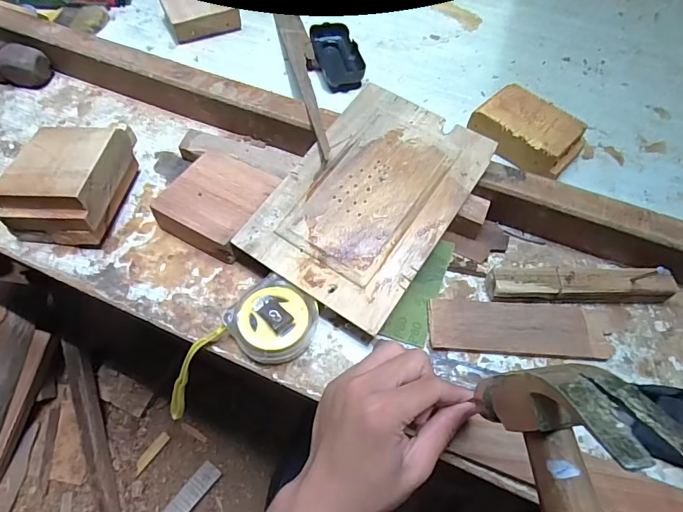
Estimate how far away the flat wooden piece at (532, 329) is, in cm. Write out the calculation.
Endpoints: (428, 322), (603, 334)
Actual size ~ 15.1 cm
Size in pixels = sqrt((603 - 428)**2 + (334 - 322)**2) = 175 px
Focal length ~ 440 px
Distance = focal length * actual size / size in pixels = 440 * 15.1 / 175 = 38.0 cm
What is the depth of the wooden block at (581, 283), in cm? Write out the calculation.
Endpoints: (485, 285), (678, 286)
Actual size ~ 17.2 cm
Size in pixels = sqrt((678 - 485)**2 + (286 - 285)**2) = 193 px
Distance = focal length * actual size / size in pixels = 440 * 17.2 / 193 = 39.2 cm
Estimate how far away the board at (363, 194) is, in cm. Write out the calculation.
Endpoints: (426, 109), (305, 292)
Actual size ~ 20.1 cm
Size in pixels = sqrt((426 - 305)**2 + (292 - 109)**2) = 219 px
Distance = focal length * actual size / size in pixels = 440 * 20.1 / 219 = 40.4 cm
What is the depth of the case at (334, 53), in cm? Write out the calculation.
Endpoints: (327, 22), (346, 92)
Actual size ~ 9.5 cm
Size in pixels = sqrt((346 - 327)**2 + (92 - 22)**2) = 73 px
Distance = focal length * actual size / size in pixels = 440 * 9.5 / 73 = 57.3 cm
